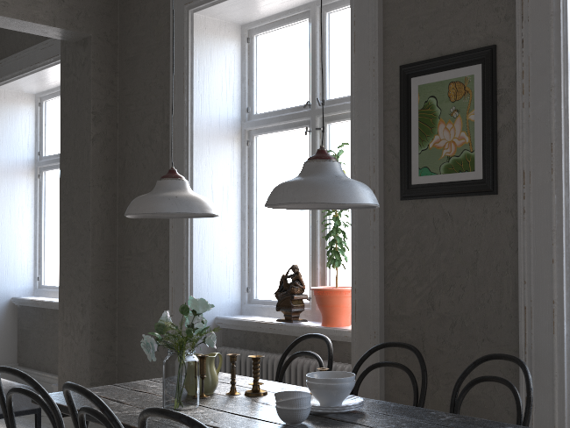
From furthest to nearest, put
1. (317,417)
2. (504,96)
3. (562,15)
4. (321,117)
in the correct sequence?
1. (321,117)
2. (504,96)
3. (562,15)
4. (317,417)

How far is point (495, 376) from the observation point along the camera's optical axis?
2849 mm

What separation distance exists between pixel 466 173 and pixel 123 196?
2873 millimetres

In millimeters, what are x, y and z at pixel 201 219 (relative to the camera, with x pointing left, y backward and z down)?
(508, -4813, 36)

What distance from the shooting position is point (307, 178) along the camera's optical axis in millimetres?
2459

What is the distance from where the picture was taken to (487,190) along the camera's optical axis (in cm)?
315

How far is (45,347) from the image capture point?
6.78 metres

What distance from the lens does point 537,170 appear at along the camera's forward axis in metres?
2.95

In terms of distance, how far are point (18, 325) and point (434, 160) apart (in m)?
5.04

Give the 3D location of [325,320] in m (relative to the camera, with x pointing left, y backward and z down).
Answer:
(-0.22, -4.14, 0.57)

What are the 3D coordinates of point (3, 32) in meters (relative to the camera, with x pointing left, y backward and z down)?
(2.45, -7.07, -1.58)

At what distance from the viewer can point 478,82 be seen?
3.20 m

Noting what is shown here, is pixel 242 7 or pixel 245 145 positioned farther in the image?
pixel 245 145

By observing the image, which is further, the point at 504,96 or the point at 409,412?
the point at 504,96

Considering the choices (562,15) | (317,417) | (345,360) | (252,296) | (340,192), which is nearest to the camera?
(340,192)

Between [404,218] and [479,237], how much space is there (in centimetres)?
42

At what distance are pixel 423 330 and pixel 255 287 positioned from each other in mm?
1784

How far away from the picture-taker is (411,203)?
3471 mm

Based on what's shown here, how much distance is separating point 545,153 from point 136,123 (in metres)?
3.13

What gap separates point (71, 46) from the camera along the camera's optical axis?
18.4 feet

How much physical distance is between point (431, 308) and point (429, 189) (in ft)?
1.71

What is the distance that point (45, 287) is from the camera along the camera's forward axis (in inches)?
285

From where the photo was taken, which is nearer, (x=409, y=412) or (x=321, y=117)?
(x=409, y=412)
